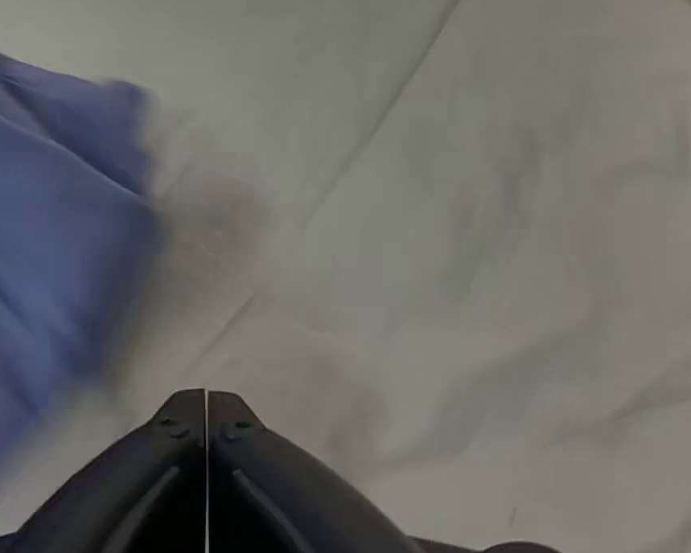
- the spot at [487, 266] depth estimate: 0.20 meters
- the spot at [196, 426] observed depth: 0.09 meters
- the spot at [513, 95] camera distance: 0.26 meters
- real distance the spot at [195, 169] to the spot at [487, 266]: 0.13 meters
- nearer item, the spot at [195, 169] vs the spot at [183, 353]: the spot at [183, 353]
